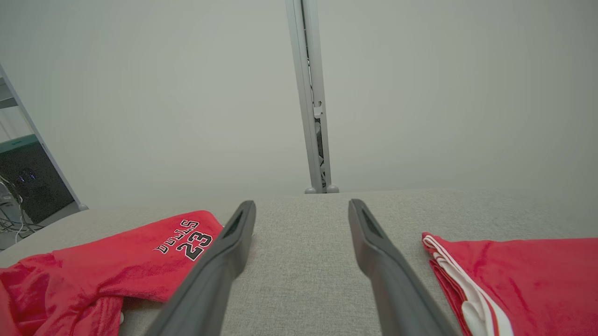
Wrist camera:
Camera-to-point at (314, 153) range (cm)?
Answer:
Around 71.9 centimeters.
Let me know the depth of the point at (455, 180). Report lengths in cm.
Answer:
Around 69.0 centimeters.
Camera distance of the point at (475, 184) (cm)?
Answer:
Around 68.4 centimeters.
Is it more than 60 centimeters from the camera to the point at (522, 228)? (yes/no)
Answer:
No.
